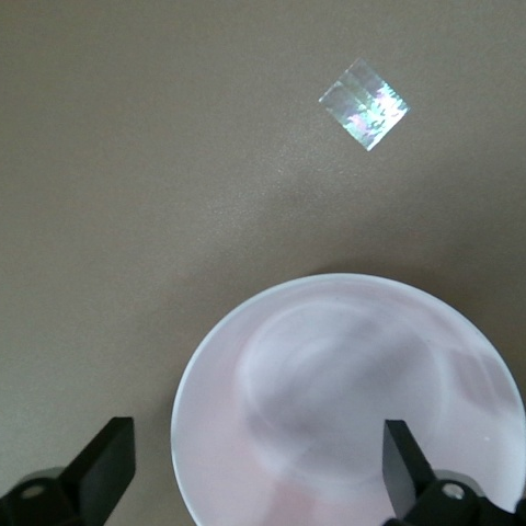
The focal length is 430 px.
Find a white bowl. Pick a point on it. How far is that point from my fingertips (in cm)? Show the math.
Where the fingertips would meet: pixel (260, 428), depth ≈ 16.4 cm
White bowl: pixel (292, 386), depth ≈ 18.4 cm
Forward = object depth − fingertip depth = 18.4 − 16.4 = 2.0 cm
Right of the fingertips ≈ 1.2 cm
Down from the fingertips ≈ -1.1 cm
Distance = √(forward² + right² + down²) = √(2.0² + 1.2² + (-1.1)²) = 2.6 cm
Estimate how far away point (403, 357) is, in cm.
17.8
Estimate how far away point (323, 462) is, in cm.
18.6
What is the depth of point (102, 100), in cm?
18.2
